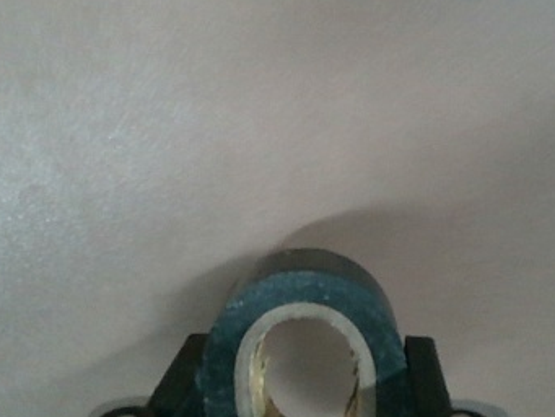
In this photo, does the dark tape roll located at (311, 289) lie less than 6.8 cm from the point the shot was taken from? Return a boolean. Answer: False
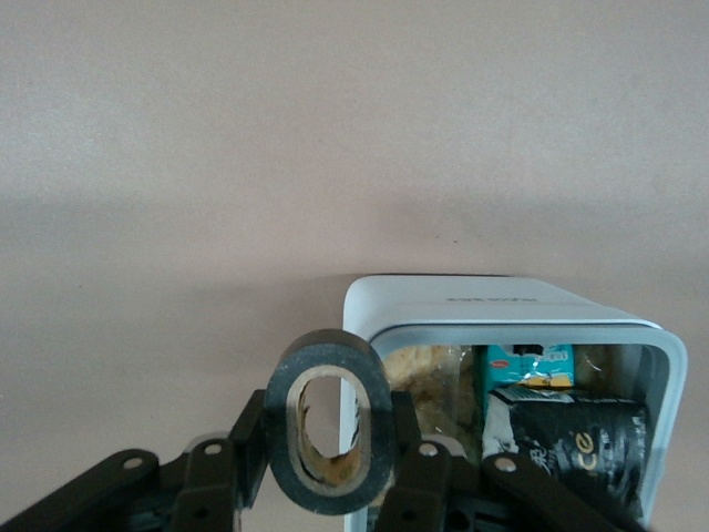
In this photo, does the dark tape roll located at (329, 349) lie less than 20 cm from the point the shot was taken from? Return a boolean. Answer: True
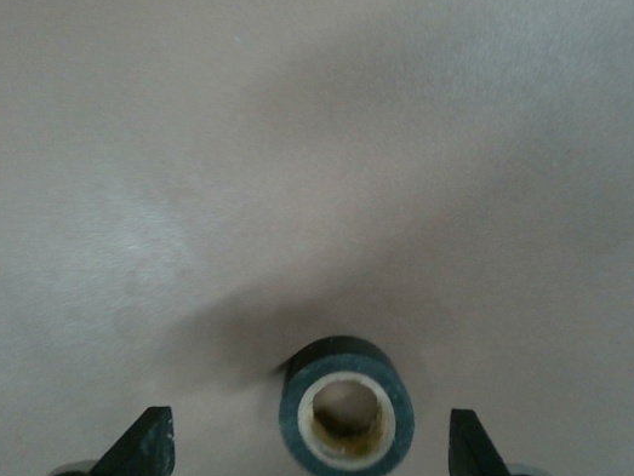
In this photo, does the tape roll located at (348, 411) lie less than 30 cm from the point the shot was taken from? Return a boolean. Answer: True
